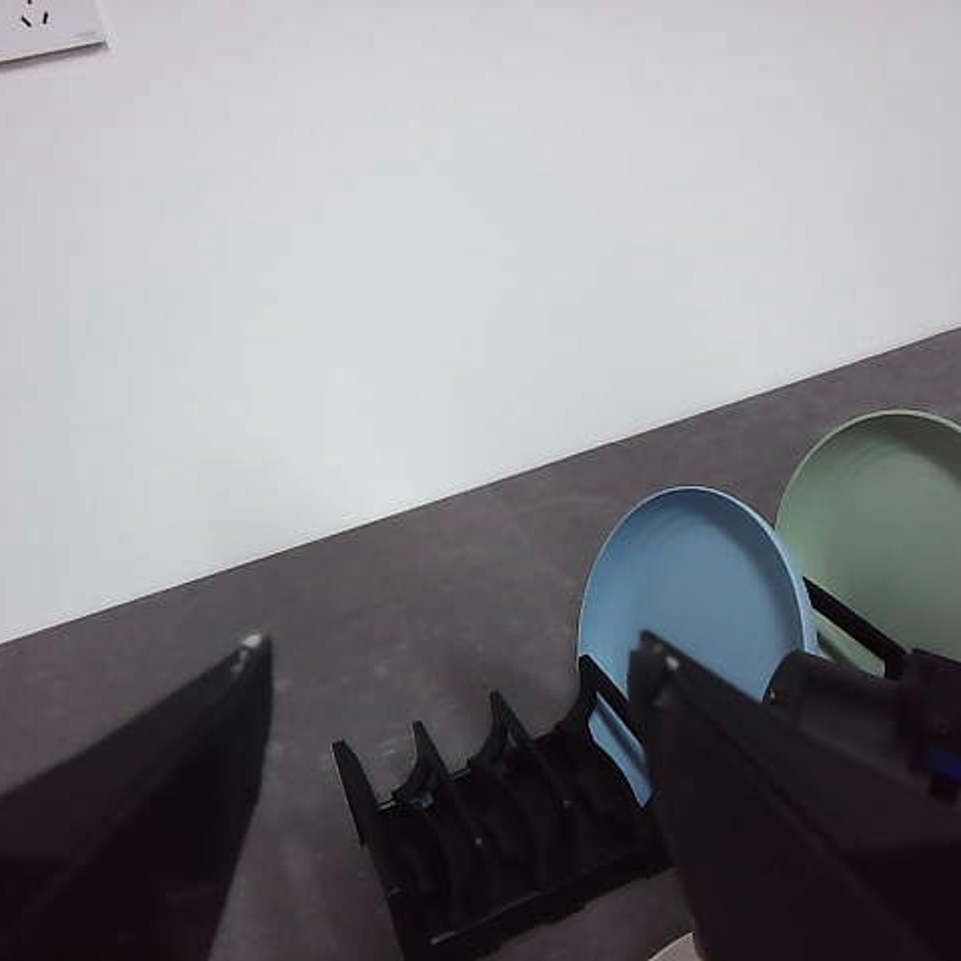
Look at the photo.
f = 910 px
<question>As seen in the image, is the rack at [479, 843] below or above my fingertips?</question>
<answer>In the image, the rack at [479, 843] is below the fingertips.</answer>
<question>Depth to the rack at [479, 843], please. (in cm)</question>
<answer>The range from the camera to the rack at [479, 843] is 52.3 cm.</answer>
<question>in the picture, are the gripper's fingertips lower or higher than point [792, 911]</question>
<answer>In the picture, the gripper's fingertips appear higher than point [792, 911].</answer>
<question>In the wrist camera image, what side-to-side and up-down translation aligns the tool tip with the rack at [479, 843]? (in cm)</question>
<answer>To line the gripper up with the rack at [479, 843], it should move 1.5 cm right and 30.6 cm down.</answer>
